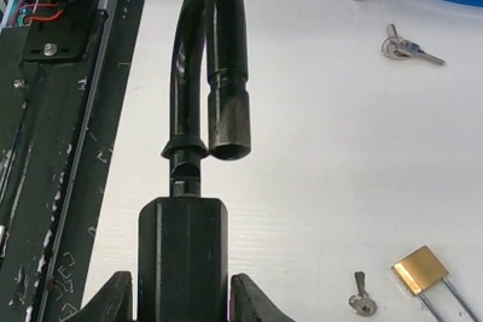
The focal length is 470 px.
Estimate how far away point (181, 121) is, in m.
0.133
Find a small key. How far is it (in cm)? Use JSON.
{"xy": [365, 306], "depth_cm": 34.7}
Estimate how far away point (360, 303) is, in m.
0.347
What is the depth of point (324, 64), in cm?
43.2
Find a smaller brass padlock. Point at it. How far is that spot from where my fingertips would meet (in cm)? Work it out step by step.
Where the fingertips would meet: pixel (183, 286), depth ≈ 14.9 cm
Smaller brass padlock: pixel (420, 270), depth ≈ 33.9 cm
Ahead = object depth − fingertip depth = 33.9 − 14.9 = 19.0 cm
Right of the fingertips ≈ 17.0 cm
Down from the fingertips ≈ 1.3 cm
Distance = √(ahead² + right² + down²) = √(19.0² + 17.0² + 1.3²) = 25.5 cm
